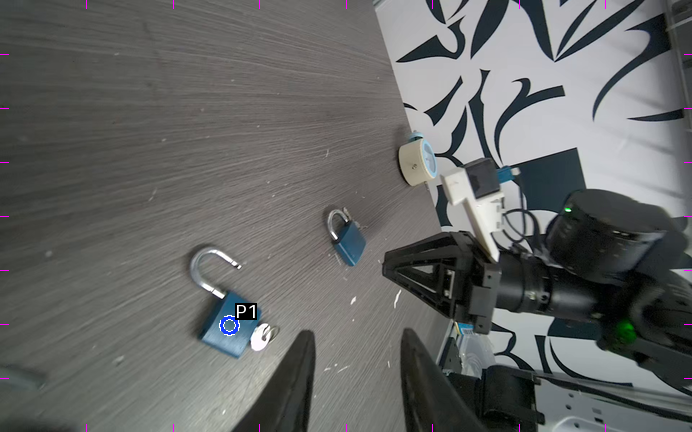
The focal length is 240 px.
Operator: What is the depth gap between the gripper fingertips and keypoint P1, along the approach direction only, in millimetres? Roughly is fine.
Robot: I'd say 70 mm.
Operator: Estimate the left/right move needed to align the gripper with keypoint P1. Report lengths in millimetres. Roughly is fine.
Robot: About 96 mm left.
